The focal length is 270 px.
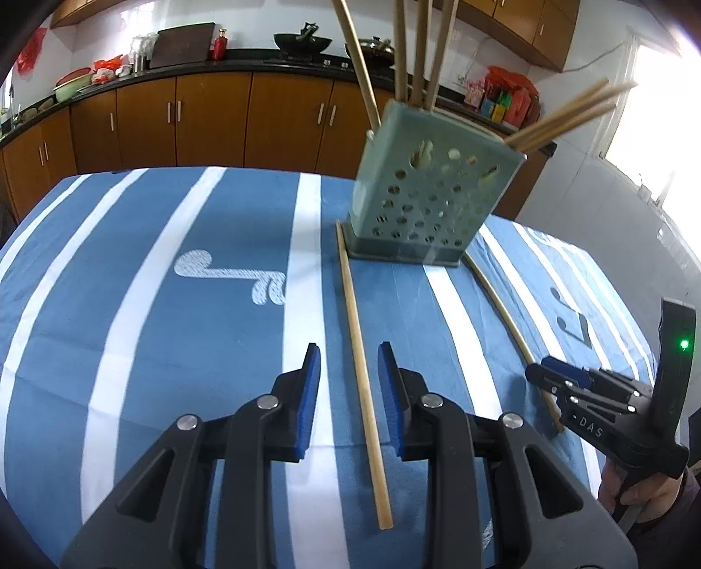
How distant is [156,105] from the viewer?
2.703ft

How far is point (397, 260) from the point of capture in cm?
25.9

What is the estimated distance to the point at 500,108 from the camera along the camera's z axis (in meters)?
1.407

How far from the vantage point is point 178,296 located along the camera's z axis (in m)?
0.173

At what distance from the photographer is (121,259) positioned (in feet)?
0.586

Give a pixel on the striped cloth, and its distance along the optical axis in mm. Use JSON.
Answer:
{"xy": [132, 307], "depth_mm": 154}

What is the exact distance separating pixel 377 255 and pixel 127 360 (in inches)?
8.97

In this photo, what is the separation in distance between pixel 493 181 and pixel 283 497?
27.8 centimetres

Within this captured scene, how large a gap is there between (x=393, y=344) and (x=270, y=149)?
1.310 meters

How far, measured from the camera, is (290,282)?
212 millimetres

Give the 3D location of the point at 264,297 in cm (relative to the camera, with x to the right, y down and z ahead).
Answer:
(-6.4, 0.9, 19.5)

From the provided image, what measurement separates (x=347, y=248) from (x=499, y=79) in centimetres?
210.7

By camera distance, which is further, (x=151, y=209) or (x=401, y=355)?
(x=151, y=209)

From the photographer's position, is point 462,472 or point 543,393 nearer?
point 462,472

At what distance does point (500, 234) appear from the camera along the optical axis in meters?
0.388

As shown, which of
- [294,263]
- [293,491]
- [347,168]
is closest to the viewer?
[293,491]

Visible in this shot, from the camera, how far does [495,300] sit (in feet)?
0.840

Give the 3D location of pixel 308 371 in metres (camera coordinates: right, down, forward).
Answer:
(-0.016, 0.032, 0.096)
